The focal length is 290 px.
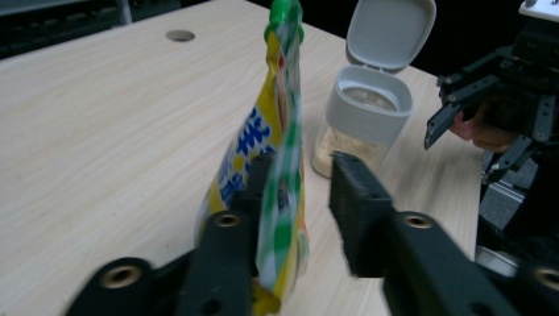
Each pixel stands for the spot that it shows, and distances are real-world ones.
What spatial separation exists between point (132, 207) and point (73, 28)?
6.715ft

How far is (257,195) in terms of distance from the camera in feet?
0.258

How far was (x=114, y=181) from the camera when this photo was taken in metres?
0.276

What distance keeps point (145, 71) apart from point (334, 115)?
293 millimetres

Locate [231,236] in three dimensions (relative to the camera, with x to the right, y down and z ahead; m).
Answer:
(-0.011, 0.017, 0.064)

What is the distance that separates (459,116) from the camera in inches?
11.58

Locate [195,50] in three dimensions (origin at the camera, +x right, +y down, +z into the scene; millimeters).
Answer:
(-139, -178, 472)

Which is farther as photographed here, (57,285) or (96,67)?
(96,67)

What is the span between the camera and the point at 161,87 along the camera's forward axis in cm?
38.9

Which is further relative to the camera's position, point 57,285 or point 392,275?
point 57,285

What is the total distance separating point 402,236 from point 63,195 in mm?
295

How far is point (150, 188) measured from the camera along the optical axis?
27.6 centimetres

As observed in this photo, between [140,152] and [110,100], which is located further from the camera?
[110,100]

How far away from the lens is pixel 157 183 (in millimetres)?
281

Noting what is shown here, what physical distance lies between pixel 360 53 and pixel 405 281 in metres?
0.283

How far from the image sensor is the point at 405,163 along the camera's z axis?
0.361 meters

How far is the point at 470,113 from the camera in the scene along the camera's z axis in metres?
0.296

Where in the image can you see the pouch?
(280, 132)
